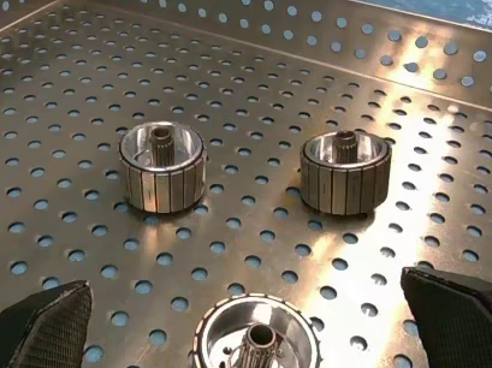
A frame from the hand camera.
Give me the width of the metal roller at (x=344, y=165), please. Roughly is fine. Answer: That'd be about 4 cm.
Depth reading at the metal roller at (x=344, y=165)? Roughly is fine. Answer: Approximately 22 cm.
